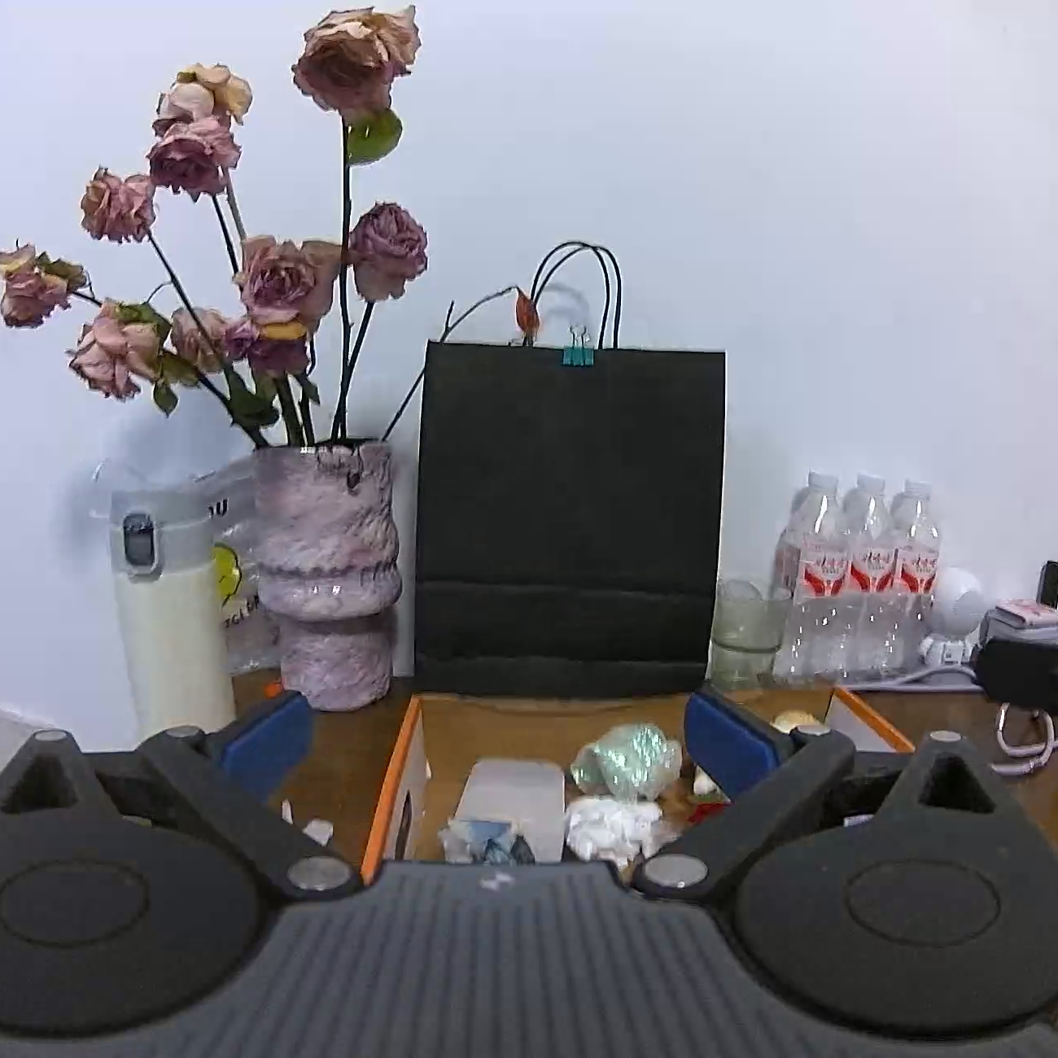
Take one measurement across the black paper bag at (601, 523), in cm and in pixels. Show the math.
Physical size ≈ 24.8 cm
Edges: (417, 517), (717, 527)
Size in pixels = √((717 - 417)² + (527 - 517)²) = 300 px
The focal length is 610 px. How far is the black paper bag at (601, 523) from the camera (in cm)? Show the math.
Distance from the camera = focal length · physical size / size in pixels = 610 · 24.8 / 300 = 50.4 cm
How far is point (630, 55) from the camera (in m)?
0.482
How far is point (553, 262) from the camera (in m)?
0.538
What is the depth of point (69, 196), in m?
0.531
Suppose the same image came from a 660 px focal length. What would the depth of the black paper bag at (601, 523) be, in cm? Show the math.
Distance from the camera = focal length · physical size / size in pixels = 660 · 24.8 / 300 = 54.6 cm
